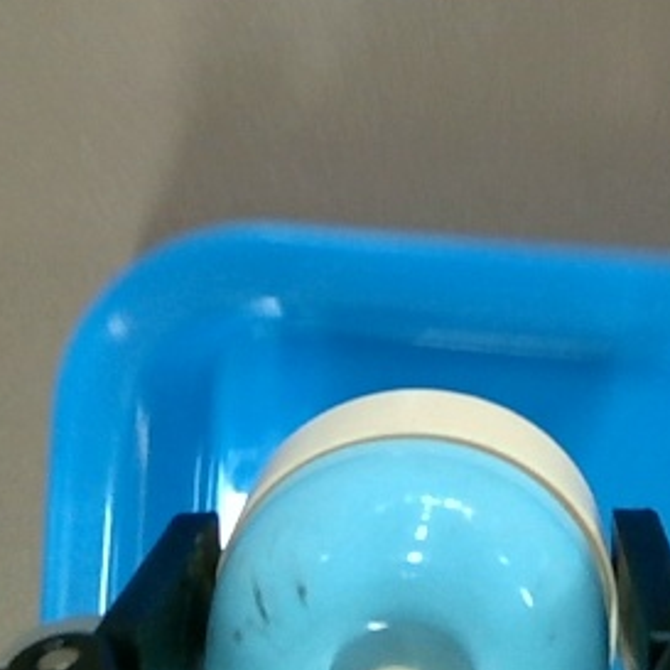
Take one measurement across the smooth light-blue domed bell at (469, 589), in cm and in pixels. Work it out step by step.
Actual size ≈ 5.6 cm
Opposite edges: (217, 589), (614, 589)
Apparent size = 614 − 217 = 397 px
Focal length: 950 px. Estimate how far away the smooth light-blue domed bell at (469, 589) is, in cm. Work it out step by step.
Depth = focal length × actual size ÷ apparent size = 950 × 5.6 ÷ 397 = 13.4 cm
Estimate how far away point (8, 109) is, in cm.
19.6
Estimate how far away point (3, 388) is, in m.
0.20
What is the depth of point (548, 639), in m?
0.12
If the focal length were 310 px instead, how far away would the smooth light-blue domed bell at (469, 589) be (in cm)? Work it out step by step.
Depth = focal length × actual size ÷ apparent size = 310 × 5.6 ÷ 397 = 4.4 cm
